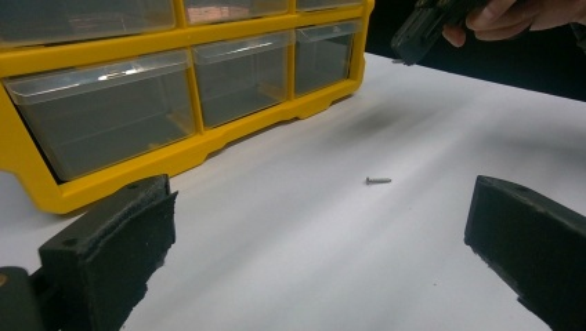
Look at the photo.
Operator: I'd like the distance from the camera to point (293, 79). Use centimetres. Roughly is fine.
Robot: 35 cm
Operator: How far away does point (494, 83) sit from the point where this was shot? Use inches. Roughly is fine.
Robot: 20 in
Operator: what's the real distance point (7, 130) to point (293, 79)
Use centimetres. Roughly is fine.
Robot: 25 cm
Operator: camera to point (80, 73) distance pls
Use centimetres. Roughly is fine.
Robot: 20 cm
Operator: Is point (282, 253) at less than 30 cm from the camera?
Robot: yep
